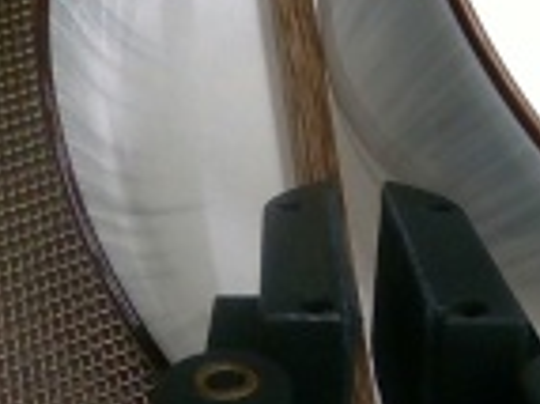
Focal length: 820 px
Does the surface at (16, 198) sit beyond the 0.08 m mark from the camera? Answer: Yep.
Quick one: depth of the surface at (1, 360)? A rough figure will do. Answer: Roughly 0.13 m.
closer to camera: the surface at (213, 13) or the surface at (322, 330)? Answer: The surface at (322, 330).
i need the depth for the surface at (217, 285)
A rough figure will do. Answer: Roughly 0.14 m.
Next, the distance between the surface at (213, 13) and the surface at (266, 379). A rough figure will do. Answer: Roughly 0.10 m.
